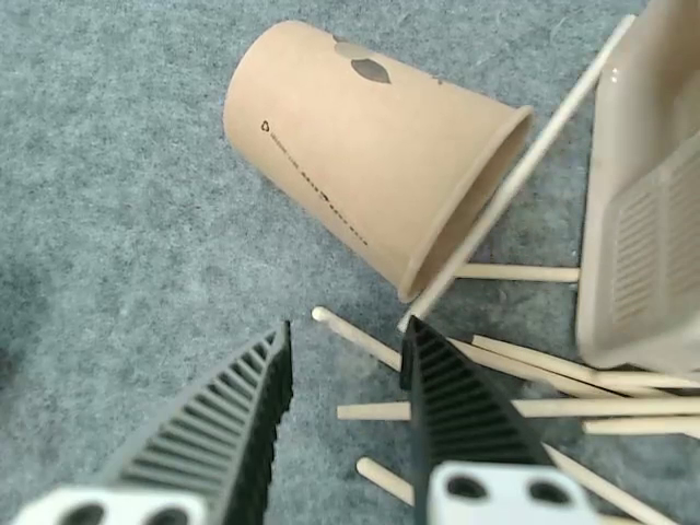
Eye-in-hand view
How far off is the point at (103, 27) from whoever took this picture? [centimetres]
Approximately 20.7 centimetres.

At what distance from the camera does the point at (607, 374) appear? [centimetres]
Roughly 16.6 centimetres from the viewpoint.

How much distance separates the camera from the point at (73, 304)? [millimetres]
Maybe 178 millimetres.

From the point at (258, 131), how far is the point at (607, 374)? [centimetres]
14.0 centimetres

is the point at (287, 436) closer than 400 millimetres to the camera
Yes.

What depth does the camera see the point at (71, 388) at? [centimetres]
It's 17.1 centimetres away.

